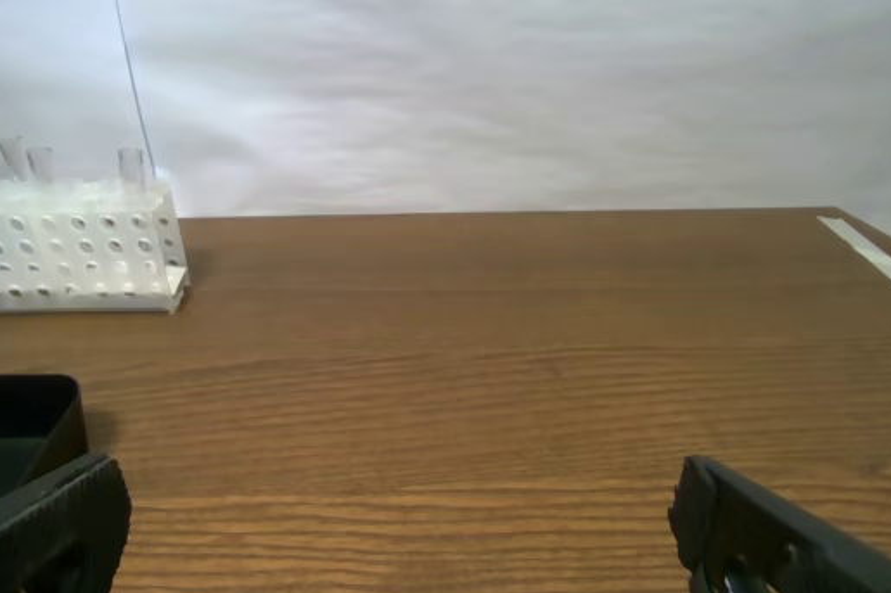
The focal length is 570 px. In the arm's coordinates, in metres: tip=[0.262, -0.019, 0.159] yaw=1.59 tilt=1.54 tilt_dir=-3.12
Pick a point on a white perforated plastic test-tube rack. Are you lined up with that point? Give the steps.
White perforated plastic test-tube rack: at (64, 244)
Where the gripper would land if lowered vertically: below the picture
Error right in the picture ≈ -0.260 m
Error up in the picture ≈ 0.323 m
Picture right, in the arm's axes = (cos(yaw), sin(yaw)) = (cos(1.59), sin(1.59)) = (-0.019, 1.000)
Picture up, in the arm's axes = (-sin(yaw), cos(yaw)) = (-1.000, -0.019)
Move = error right · picture right + error up · picture up = -0.260 · (-0.019, 1.000) + 0.323 · (-1.000, -0.019) = (-0.318, -0.266) m
Target = tip + move = (0.262, -0.019) + (-0.318, -0.266) = (-0.056, -0.285) m
Distance to move = √((-0.318)² + (-0.266)²) = 0.415 m
Lined up (within 0.02 m)? 0.415 ≥ 0.02, so no
